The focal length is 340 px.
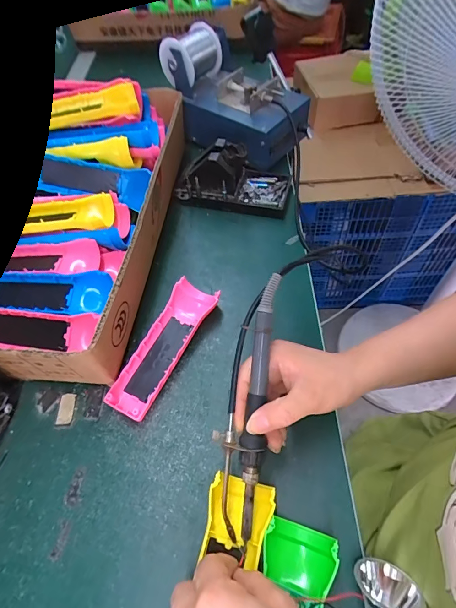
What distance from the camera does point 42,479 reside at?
30.5cm

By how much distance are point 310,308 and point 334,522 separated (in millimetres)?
206

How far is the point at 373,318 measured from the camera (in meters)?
1.220

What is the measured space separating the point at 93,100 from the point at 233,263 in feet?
0.939

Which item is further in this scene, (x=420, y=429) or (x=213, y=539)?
(x=420, y=429)

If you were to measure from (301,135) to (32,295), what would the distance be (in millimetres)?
436

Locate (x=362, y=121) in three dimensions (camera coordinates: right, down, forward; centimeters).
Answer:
(34.6, -46.8, 87.7)

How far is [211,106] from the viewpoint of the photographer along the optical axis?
506 millimetres

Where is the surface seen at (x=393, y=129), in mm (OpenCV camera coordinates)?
(246, -261, 511)

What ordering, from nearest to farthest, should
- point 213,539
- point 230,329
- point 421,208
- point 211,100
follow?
point 213,539 < point 230,329 < point 211,100 < point 421,208

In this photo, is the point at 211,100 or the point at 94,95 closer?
the point at 94,95

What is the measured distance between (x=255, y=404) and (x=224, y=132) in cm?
42.4

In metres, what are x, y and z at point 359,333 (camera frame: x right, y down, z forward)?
(0.479, 0.108, 1.251)

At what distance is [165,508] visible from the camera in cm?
28.7

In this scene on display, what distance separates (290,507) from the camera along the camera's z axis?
28.5 cm

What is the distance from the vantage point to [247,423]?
252 millimetres

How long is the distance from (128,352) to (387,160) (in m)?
0.859

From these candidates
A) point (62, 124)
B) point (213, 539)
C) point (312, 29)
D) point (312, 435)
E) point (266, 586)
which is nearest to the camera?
point (266, 586)

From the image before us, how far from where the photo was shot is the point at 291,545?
26.8 cm

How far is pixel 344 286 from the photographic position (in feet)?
3.732

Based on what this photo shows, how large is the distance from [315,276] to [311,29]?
38.71 inches

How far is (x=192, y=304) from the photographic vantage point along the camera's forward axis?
15.52 inches

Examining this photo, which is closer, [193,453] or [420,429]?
[193,453]
